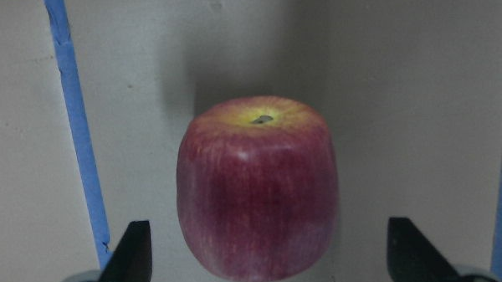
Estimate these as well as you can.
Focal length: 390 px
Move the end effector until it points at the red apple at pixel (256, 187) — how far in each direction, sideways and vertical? 0.005m to the left and 0.022m up
